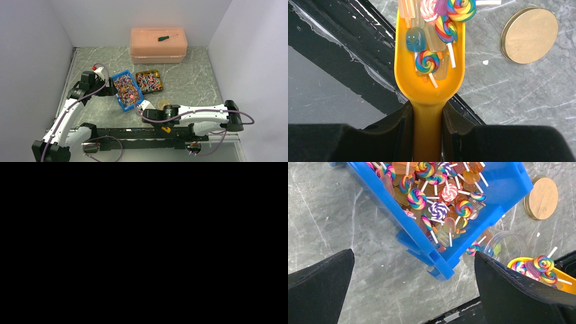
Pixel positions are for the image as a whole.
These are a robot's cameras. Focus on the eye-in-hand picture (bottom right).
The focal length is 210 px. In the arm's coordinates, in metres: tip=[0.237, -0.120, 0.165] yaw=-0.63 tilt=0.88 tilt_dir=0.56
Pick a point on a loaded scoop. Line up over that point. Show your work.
Loaded scoop: at (573, 284)
Where the gripper would land: (370, 234)
Offset right in the image ≈ 0.271 m
Offset up in the image ≈ -0.071 m
Image right, in the arm's axes = (cos(yaw), sin(yaw)) = (cos(-0.63), sin(-0.63)) = (0.808, -0.589)
Image up, in the arm's axes = (-sin(yaw), cos(yaw)) = (0.589, 0.808)
Move = offset right × image right + offset up × image up = 0.271 × (0.808, -0.589) + (-0.071) × (0.589, 0.808) = (0.177, -0.217) m
Target = tip + move = (0.237, -0.120) + (0.177, -0.217) = (0.414, -0.337) m
Length of the move = √(0.177² + (-0.217)²) = 0.280 m
Already lined up (within 0.02 m)? 0.280 ≥ 0.02, so no
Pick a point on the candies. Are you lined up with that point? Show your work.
Candies: at (430, 186)
Where the gripper would land: (370, 234)
Offset right in the image ≈ 0.072 m
Offset up in the image ≈ 0.066 m
Image right, in the arm's axes = (cos(yaw), sin(yaw)) = (cos(-0.63), sin(-0.63)) = (0.808, -0.589)
Image up, in the arm's axes = (-sin(yaw), cos(yaw)) = (0.589, 0.808)
Move = offset right × image right + offset up × image up = 0.072 × (0.808, -0.589) + 0.066 × (0.589, 0.808) = (0.097, 0.011) m
Target = tip + move = (0.237, -0.120) + (0.097, 0.011) = (0.334, -0.109) m
Length of the move = √(0.097² + 0.011²) = 0.098 m
Lined up (within 0.02 m)? 0.098 ≥ 0.02, so no
